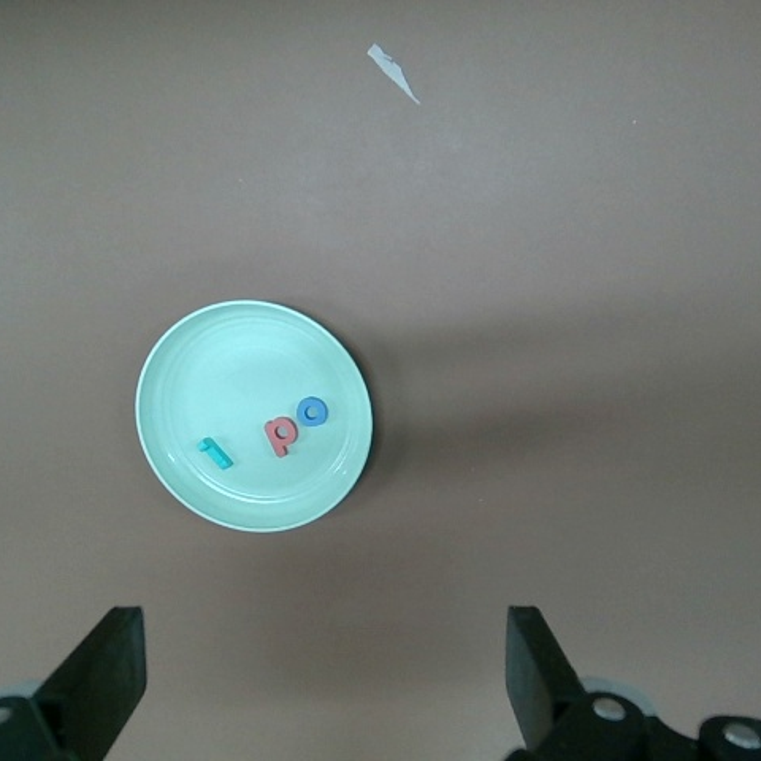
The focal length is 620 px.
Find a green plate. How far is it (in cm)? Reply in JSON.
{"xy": [240, 365], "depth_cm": 51.7}
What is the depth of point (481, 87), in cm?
45.4
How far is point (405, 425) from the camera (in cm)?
51.9
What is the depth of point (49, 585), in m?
0.590
